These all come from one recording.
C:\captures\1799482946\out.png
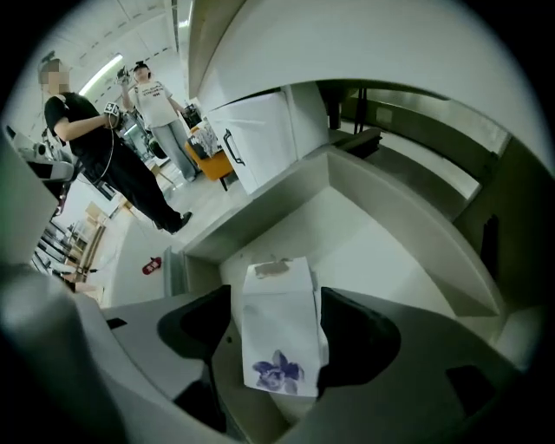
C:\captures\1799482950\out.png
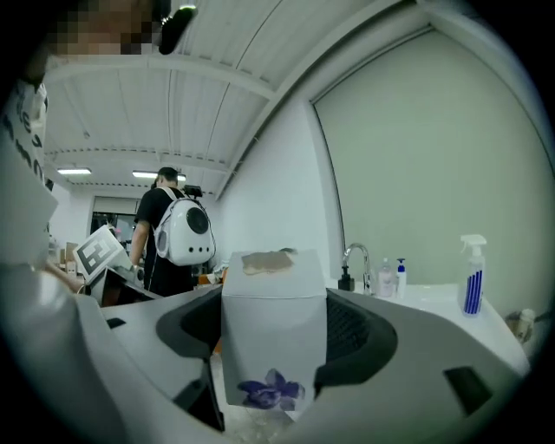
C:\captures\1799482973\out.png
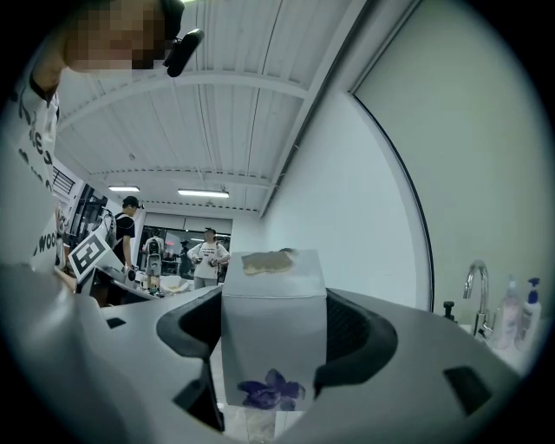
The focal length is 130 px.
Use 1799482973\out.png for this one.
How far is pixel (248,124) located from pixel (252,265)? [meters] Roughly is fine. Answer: 2.13 metres
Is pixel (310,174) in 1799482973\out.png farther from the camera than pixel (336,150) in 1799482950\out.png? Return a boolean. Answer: true
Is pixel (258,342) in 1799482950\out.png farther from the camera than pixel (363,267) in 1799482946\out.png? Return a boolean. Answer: false
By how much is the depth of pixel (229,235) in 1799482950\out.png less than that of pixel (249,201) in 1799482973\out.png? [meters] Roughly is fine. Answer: 1.03 metres
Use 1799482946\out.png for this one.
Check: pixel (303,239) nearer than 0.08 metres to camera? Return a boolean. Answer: false
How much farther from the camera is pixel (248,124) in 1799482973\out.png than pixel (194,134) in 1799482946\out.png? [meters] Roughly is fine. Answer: 0.84 metres
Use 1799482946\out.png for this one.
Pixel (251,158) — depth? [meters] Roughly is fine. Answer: 0.29 metres
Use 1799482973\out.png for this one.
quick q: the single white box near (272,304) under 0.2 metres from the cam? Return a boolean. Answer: true
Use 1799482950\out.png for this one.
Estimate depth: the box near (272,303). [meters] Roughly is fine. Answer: 0.07 metres
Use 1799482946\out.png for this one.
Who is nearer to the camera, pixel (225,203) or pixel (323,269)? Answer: pixel (323,269)
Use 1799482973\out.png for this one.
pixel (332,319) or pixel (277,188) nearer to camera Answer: pixel (332,319)
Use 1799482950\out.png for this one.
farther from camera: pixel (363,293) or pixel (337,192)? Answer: pixel (337,192)
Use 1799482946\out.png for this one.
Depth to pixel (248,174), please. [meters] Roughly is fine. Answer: 0.45 metres
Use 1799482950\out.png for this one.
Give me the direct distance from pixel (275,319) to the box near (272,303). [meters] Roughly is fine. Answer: 0.01 metres
